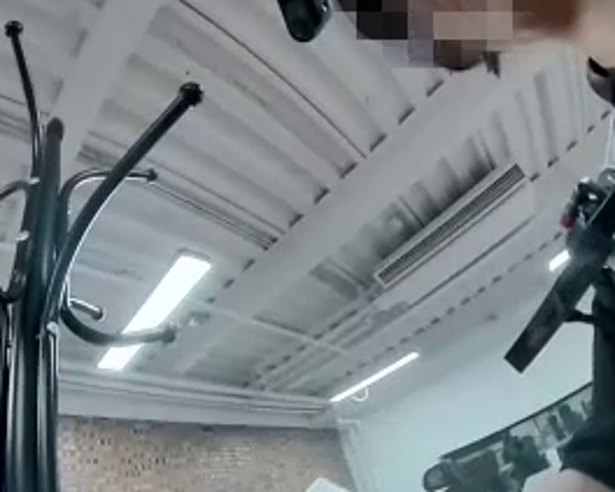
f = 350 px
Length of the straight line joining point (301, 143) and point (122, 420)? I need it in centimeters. Just about 274 cm.
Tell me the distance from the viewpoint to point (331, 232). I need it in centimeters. I'd estimate 245 cm.
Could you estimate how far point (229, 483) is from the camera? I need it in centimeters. That's 306 cm.
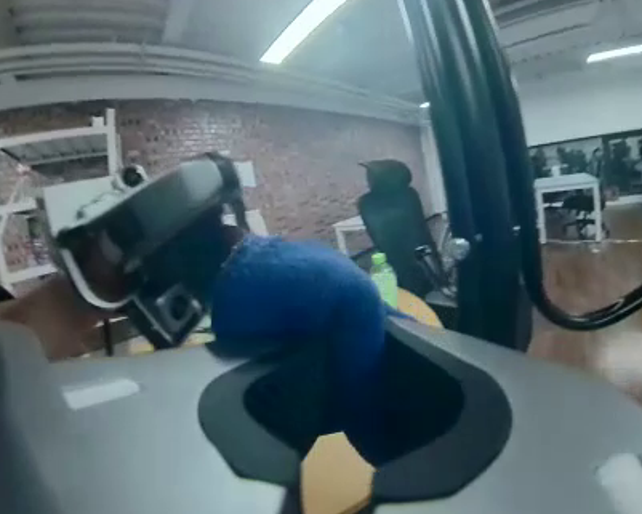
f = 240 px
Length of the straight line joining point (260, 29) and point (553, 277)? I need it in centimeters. Just about 378 cm.
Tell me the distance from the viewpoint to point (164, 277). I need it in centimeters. I'd estimate 17 cm.
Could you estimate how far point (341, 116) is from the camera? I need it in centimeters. That's 336 cm.
